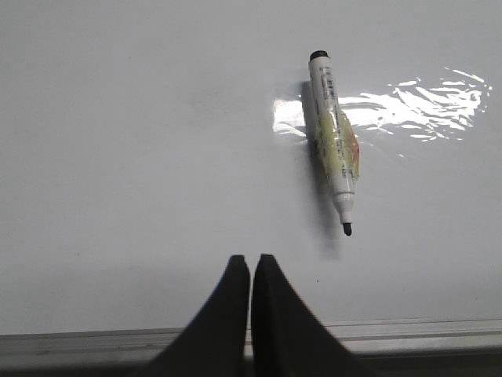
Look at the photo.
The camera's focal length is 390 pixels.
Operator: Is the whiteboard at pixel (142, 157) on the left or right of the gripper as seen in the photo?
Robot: Left, I think.
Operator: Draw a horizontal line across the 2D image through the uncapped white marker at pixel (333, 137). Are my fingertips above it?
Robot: No.
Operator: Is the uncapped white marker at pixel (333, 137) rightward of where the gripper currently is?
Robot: yes
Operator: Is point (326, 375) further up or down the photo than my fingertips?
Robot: In the photo, point (326, 375) appears further down.
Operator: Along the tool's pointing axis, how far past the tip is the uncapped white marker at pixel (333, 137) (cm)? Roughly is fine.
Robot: Roughly 14 cm ahead of the tips.
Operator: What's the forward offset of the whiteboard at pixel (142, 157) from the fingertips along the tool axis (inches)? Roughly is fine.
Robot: 6 in ahead.
